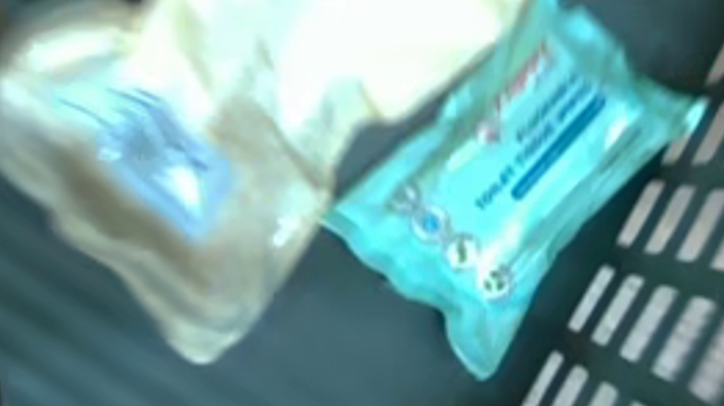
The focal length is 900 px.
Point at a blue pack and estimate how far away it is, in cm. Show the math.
Position in the image: (462, 216)
Endpoints: (407, 298), (615, 44)
Apparent size = √((615 - 407)² + (298 - 44)²) = 328 px
Real size ≈ 12.6 cm
Distance from the camera = focal length × real size / apparent size = 900 × 12.6 / 328 = 34.6 cm
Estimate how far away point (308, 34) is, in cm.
34.5
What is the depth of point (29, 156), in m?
0.331
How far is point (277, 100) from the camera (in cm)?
33.8
